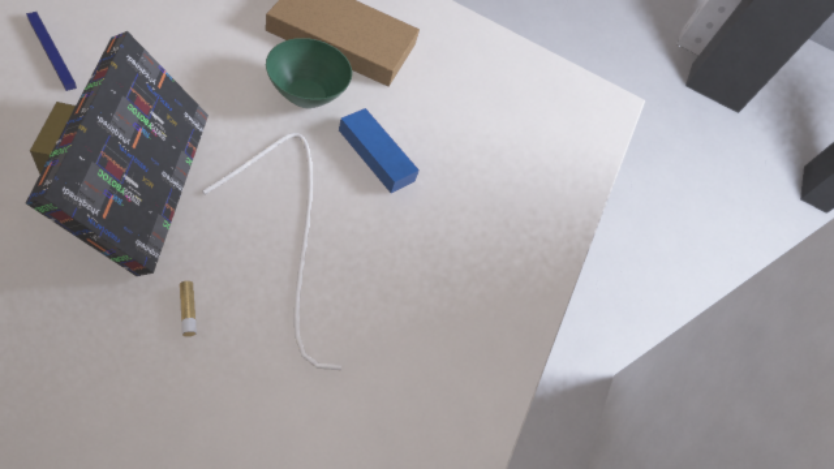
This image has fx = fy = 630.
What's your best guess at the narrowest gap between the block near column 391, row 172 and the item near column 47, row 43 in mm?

244

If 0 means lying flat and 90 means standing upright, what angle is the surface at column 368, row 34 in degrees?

0

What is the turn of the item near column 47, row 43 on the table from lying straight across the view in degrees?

55

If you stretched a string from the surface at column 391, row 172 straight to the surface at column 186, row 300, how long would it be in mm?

217

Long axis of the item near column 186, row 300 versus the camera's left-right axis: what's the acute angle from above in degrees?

76

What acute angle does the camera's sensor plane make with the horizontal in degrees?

35

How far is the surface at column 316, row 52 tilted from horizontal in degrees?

62

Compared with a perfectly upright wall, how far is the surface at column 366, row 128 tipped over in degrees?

90

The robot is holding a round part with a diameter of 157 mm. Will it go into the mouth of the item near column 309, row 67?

Nope

